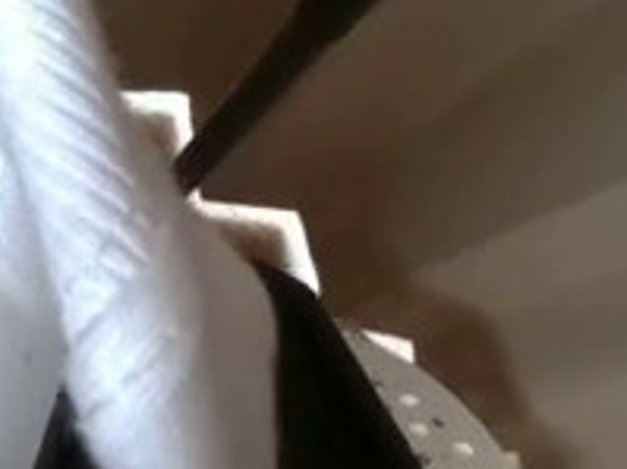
Tell me the distance between the camera and the surface at (534, 4).
A. 78.0 centimetres
B. 22.4 centimetres
C. 145.5 centimetres
D. 41.8 centimetres
A.
Find the distance between the surface at (565, 457) and the camera.
A. 293.0 centimetres
B. 123.5 centimetres
C. 451.3 centimetres
D. 190.2 centimetres
B.
How far away from the viewer does the surface at (625, 385) sit?
A. 29.4 centimetres
B. 109.0 centimetres
C. 56.6 centimetres
B.
I need to know if the surface at (385, 328) is closer than 55 centimetres to the camera.
A. No
B. Yes
A.
Estimate how far from the lens the surface at (354, 250) is.
A. 28.6 centimetres
B. 118.0 centimetres
C. 14.1 centimetres
D. 58.1 centimetres
B.
